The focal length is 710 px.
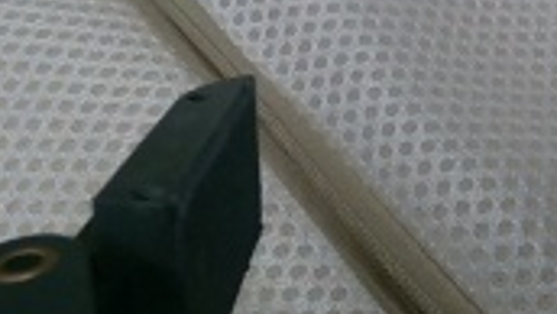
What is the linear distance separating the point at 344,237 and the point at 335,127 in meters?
0.022

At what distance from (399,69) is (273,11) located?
3.1 cm

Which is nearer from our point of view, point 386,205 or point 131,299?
point 131,299

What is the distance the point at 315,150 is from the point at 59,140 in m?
0.052

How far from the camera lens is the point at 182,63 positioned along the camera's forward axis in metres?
0.155

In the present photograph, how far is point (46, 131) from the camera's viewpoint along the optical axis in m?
0.153

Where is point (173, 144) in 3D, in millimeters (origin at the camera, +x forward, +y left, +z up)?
(84, 12, 2)

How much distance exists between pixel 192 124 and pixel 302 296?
0.192 ft

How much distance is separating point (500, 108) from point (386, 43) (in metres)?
0.027

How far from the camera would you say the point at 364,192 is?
13.8 centimetres

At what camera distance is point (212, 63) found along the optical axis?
0.153 metres

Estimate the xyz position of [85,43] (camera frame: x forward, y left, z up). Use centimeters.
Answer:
(16.0, 4.1, 2.5)

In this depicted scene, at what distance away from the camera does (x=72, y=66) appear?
0.517 ft

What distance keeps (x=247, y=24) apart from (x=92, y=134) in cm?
3.9

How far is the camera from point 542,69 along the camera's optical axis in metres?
0.142

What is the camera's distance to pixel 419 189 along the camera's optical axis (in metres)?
0.136

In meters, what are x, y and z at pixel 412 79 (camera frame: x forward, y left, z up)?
(0.143, -0.028, 0.016)

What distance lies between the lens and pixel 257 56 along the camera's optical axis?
0.152 meters

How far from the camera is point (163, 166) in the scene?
79mm
